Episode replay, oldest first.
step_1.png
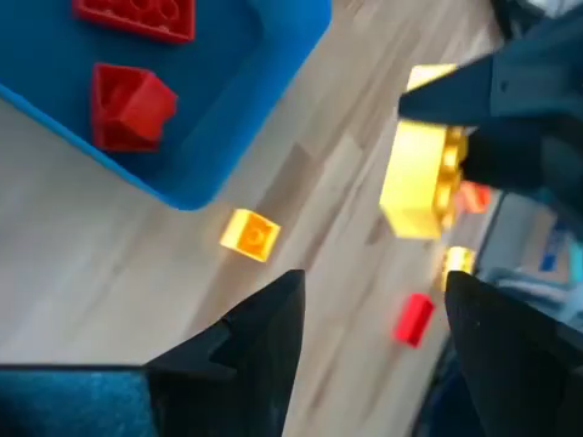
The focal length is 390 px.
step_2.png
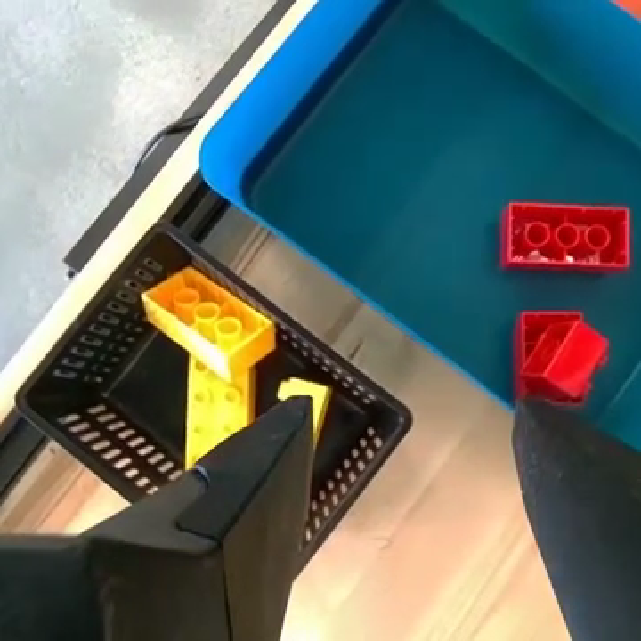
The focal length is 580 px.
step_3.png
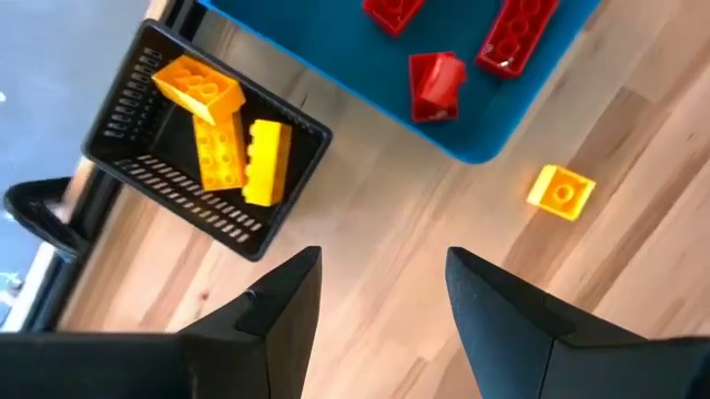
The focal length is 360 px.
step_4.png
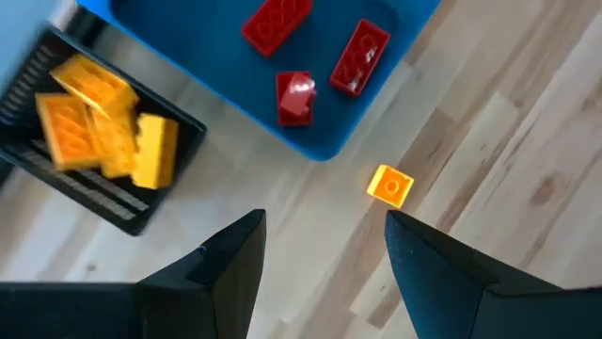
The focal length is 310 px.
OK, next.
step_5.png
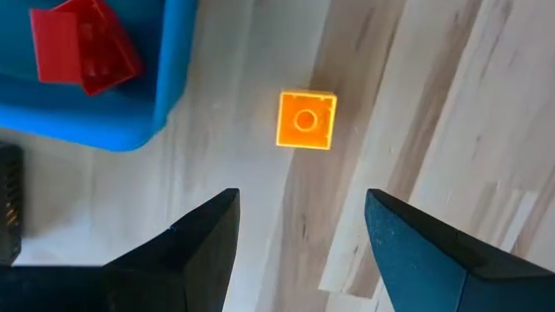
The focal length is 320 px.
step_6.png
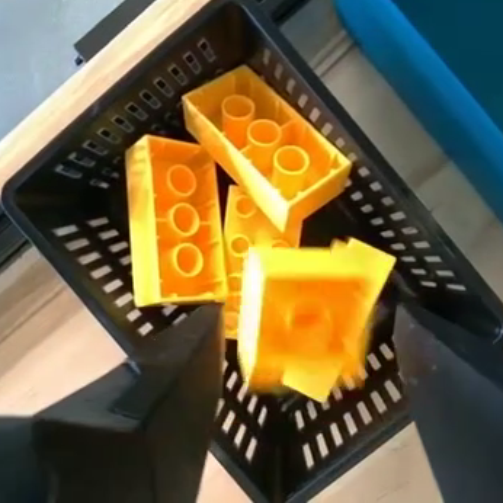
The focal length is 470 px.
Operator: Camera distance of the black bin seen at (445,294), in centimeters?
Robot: about 18.4cm
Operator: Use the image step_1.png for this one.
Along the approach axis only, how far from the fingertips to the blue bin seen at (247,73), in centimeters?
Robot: about 23.6cm
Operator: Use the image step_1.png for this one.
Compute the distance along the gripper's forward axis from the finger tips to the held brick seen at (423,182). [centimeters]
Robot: about 5.4cm
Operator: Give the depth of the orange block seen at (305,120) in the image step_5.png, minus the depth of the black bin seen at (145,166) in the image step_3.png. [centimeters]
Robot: -9.6cm
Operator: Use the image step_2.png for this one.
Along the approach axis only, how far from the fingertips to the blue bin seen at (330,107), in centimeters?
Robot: about 26.0cm
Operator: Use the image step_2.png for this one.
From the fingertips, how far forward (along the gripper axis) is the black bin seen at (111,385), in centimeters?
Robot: about 18.9cm
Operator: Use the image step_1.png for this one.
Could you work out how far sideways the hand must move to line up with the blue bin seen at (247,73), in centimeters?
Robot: 9.0cm to the left
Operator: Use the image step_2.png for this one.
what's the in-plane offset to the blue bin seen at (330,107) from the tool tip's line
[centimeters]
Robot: 3.5cm to the left; 6.0cm up
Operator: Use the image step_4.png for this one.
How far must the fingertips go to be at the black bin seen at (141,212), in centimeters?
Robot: about 23.8cm
